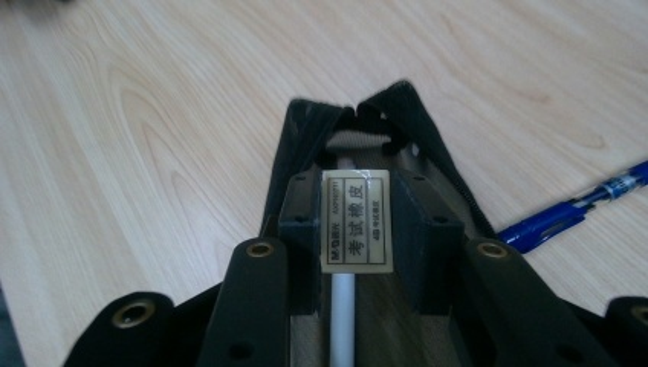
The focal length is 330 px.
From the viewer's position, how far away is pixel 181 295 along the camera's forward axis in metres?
0.20

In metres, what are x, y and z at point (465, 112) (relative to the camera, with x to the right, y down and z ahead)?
(0.093, -0.046, 0.218)

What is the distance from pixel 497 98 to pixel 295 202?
19.2 centimetres

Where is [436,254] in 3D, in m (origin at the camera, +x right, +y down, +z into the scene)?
(0.025, 0.016, 0.074)

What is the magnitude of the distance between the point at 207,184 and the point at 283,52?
11.4cm

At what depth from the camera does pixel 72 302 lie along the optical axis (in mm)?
201

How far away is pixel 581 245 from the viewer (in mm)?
182

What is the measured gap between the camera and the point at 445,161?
0.13 meters

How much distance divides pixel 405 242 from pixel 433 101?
0.534 ft

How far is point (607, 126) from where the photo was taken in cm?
20.5

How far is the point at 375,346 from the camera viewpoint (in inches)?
6.90

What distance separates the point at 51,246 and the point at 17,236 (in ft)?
0.09

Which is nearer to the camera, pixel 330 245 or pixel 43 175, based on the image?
pixel 330 245

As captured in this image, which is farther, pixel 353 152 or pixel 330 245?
pixel 353 152

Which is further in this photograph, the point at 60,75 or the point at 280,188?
the point at 60,75

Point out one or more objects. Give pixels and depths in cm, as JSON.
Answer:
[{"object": "blue pen", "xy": [575, 207], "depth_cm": 18.0}, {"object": "case", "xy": [301, 146], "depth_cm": 14.6}, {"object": "small white eraser", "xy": [355, 230], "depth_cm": 9.7}]

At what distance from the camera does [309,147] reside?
145 mm

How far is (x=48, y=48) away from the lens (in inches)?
11.01
